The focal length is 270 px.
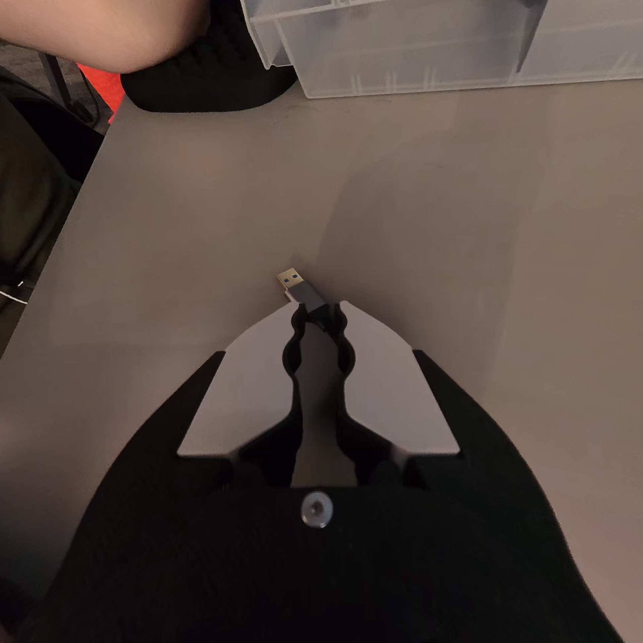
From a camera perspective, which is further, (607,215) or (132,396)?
(132,396)

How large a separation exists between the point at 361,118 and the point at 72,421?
283 millimetres

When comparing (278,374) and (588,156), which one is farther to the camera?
(588,156)

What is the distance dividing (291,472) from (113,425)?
0.407 feet

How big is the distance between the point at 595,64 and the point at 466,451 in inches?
8.29

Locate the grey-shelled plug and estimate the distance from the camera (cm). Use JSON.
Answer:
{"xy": [302, 290], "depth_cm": 15.2}

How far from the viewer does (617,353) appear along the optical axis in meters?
0.12

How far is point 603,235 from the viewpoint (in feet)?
0.42

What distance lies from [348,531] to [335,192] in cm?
17.5

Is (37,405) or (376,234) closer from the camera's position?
(376,234)

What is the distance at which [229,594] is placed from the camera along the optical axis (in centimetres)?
4.1

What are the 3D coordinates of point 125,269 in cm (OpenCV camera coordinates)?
(-14.9, -3.9, 20.5)

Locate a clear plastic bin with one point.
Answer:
[452,52]

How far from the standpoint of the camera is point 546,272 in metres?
0.13

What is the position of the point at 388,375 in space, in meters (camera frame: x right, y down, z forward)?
(0.021, 0.017, 0.085)

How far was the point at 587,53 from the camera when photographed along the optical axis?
0.447 ft

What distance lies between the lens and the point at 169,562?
0.144 feet

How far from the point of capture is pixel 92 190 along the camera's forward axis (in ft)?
0.79

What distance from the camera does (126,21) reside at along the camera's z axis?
19.8 centimetres
